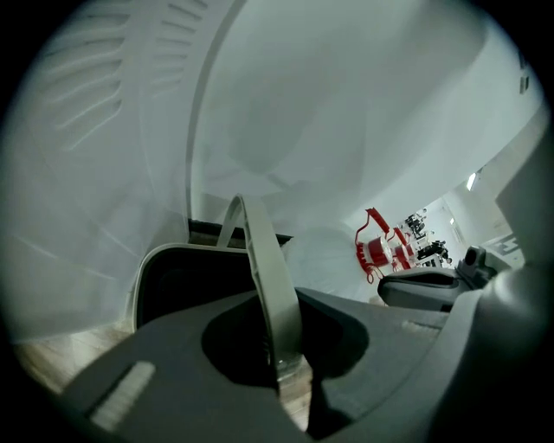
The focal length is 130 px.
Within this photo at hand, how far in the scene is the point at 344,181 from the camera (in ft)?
1.111

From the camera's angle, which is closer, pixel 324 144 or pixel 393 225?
pixel 324 144

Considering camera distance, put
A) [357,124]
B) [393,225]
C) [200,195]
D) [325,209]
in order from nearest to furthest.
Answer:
1. [357,124]
2. [200,195]
3. [325,209]
4. [393,225]

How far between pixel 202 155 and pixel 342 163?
32.3cm

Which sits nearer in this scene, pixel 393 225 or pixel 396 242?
pixel 396 242

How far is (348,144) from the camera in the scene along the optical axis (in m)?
0.243

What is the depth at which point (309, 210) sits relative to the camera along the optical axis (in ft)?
1.467

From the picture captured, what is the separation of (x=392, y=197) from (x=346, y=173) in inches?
11.37

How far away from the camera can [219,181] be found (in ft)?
1.005

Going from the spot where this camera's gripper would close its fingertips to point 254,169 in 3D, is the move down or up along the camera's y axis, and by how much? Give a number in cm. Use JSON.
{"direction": "up", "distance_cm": 17.9}

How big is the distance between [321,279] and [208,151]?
35.6 cm

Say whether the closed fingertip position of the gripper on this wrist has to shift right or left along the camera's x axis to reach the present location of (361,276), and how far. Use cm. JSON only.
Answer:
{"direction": "right", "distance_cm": 16.9}

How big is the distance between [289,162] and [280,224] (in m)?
0.271

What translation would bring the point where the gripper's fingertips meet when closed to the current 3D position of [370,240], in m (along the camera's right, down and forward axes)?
(0.196, -0.014, 0.140)

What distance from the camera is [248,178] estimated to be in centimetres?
31.1

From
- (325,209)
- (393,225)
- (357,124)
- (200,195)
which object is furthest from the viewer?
(393,225)

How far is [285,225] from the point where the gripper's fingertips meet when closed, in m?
0.411

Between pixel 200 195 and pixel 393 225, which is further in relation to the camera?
pixel 393 225

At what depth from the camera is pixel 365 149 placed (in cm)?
25.1

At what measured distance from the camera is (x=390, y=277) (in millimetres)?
109

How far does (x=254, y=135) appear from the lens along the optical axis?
22.0cm

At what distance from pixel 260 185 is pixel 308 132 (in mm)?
173

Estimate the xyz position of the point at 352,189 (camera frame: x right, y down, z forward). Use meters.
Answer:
(0.235, -0.104, 0.370)

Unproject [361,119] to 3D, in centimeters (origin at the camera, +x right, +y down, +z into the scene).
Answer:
(16.7, -20.6, 19.4)

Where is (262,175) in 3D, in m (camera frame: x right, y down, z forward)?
(-0.036, -0.117, 0.306)

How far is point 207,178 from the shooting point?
295 mm

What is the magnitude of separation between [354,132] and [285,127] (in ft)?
0.484
